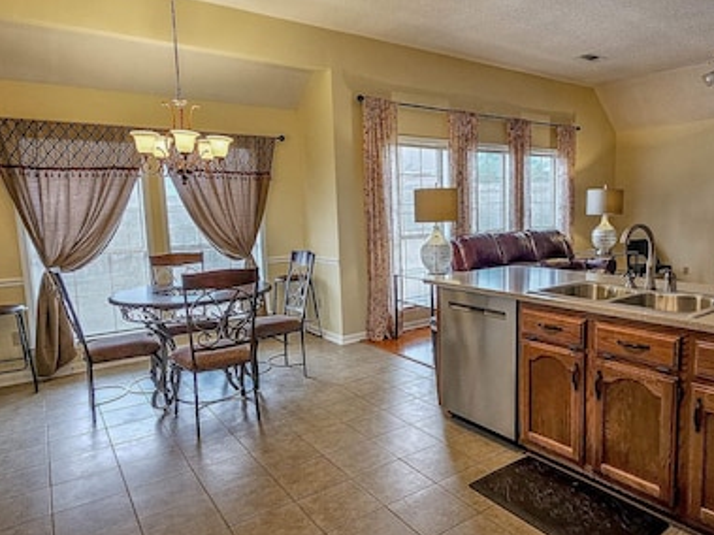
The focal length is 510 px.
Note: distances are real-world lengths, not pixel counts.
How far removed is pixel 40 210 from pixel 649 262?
4.55 meters

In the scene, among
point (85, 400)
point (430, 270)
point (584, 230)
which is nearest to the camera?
point (85, 400)

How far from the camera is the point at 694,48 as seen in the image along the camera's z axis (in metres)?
5.24

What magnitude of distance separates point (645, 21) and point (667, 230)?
3.79 metres

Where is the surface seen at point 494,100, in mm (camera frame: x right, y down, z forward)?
(1719, -2062, 6122)

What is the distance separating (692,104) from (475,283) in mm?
5637

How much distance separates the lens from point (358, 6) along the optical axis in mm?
4271

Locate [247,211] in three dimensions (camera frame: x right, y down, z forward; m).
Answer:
(-1.09, -0.57, 5.30)

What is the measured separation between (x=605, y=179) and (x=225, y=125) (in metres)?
5.67

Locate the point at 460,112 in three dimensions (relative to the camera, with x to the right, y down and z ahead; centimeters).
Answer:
(122, -181, 579)

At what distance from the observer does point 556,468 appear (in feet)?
8.37

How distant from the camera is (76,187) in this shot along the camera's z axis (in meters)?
4.55

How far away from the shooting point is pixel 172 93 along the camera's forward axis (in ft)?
16.0

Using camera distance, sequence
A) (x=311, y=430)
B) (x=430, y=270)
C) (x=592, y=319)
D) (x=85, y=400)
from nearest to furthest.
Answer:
(x=592, y=319) < (x=311, y=430) < (x=85, y=400) < (x=430, y=270)

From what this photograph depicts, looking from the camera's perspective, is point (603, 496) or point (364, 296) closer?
point (603, 496)

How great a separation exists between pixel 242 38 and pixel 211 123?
3.11 ft

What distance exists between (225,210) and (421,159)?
222cm

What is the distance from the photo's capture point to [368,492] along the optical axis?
8.17 ft

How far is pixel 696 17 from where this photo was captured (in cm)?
437

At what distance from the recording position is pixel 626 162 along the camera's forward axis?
7563 millimetres

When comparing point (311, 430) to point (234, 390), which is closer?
point (311, 430)

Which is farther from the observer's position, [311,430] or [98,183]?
[98,183]

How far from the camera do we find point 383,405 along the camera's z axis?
3.55 m
